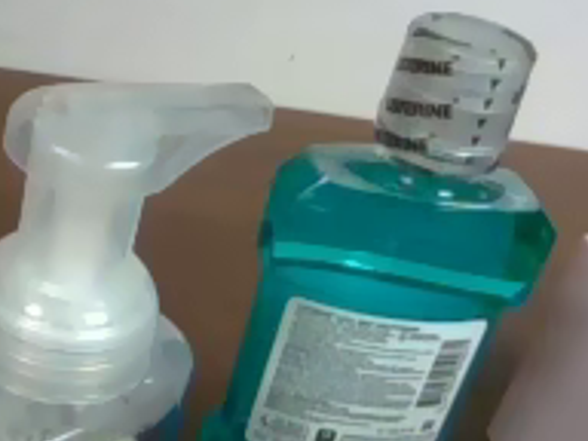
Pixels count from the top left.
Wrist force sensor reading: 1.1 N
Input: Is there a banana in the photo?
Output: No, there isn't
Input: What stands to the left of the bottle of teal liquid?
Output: A clear pump dispenser
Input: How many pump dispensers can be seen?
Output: There is one pump dispenser.
Input: Estimate the camera's range to the teal mouthwash bottle @ [378, 335]. Measure in cm. Format: JSON
Output: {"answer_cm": 28.7}
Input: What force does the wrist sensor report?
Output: The wrist sensor reports 1.1 N.
